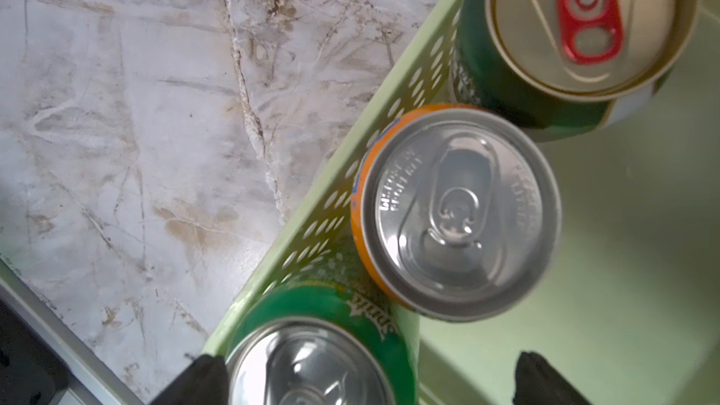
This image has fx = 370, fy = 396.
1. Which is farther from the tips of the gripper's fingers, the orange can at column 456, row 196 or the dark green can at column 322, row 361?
orange can
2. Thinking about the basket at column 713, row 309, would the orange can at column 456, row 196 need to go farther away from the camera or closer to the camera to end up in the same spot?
farther
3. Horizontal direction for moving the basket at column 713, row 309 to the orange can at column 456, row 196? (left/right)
left
